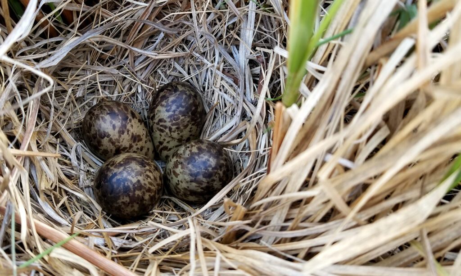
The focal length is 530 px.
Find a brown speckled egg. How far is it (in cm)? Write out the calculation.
Position in the image: (175, 117)
Endpoints: (163, 160), (185, 82)
Size in the image = sqrt((185 - 163)^2 + (160 - 82)^2) = 81 px
Physical size ≈ 4.0 cm
Distance from the camera = focal length * physical size / size in the image = 530 * 4.0 / 81 = 26.2 cm
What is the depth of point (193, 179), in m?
0.243
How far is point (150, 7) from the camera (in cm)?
25.9
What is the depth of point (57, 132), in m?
0.256
